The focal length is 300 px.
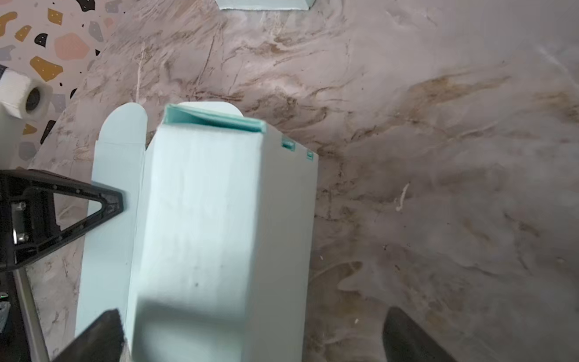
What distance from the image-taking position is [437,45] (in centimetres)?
22.6

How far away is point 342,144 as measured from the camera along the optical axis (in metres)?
0.234

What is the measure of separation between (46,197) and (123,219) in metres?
0.062

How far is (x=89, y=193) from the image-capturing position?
21.2 cm

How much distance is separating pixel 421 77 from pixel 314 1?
0.144m

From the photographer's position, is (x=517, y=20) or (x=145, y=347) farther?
(x=517, y=20)

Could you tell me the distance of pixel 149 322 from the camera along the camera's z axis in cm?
9.5

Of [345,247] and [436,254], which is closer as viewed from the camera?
[436,254]

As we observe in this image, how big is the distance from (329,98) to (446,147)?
0.309ft

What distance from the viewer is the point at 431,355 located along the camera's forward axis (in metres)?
0.081

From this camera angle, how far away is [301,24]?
0.297 m

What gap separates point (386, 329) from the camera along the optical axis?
0.331 feet

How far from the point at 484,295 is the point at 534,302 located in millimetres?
19

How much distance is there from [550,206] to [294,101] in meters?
0.180

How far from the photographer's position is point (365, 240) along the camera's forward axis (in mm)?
204

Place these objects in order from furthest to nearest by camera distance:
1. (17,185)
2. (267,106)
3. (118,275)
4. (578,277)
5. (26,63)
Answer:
(26,63) > (267,106) > (118,275) > (17,185) > (578,277)

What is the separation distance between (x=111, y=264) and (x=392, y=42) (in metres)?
0.279

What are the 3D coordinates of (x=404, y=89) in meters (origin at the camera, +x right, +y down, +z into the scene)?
(0.083, -0.063, 0.225)

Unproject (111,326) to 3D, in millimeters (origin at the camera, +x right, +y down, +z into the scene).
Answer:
(-53, 41, 86)

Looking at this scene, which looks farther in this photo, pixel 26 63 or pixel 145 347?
pixel 26 63

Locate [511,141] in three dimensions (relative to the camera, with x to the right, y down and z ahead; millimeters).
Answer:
(126, -22, 187)

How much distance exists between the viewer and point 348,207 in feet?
0.708

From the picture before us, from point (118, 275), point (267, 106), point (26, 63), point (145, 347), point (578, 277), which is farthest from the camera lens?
point (26, 63)
